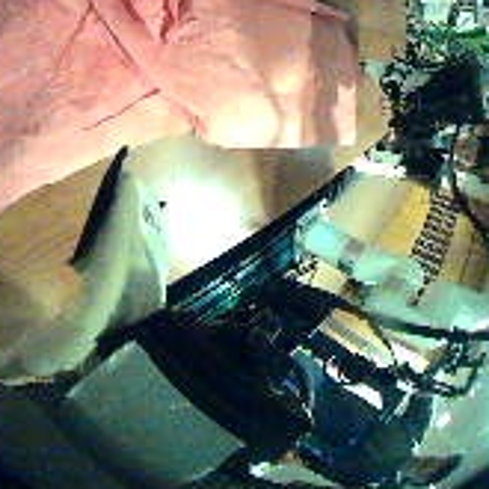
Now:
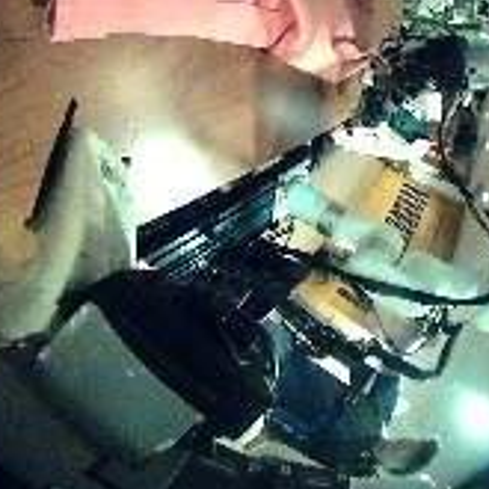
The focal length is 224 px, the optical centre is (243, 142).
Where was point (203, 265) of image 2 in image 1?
[229, 308]
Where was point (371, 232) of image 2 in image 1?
[390, 269]
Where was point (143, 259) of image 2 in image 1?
[174, 304]
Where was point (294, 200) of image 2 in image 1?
[314, 239]
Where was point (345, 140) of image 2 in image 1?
[366, 166]
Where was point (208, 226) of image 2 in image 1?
[231, 274]
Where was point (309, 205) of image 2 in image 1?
[329, 244]
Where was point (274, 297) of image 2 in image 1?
[299, 334]
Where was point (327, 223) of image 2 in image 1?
[347, 260]
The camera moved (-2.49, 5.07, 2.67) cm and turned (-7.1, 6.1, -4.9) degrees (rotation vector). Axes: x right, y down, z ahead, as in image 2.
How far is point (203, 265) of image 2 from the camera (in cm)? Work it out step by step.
Match in image 1: (229, 308)
Lens distortion: too large to triangulate
Depth ~ 46.4 cm
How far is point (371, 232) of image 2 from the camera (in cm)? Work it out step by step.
Match in image 1: (390, 269)
Lens distortion: too large to triangulate
Depth ~ 42.8 cm
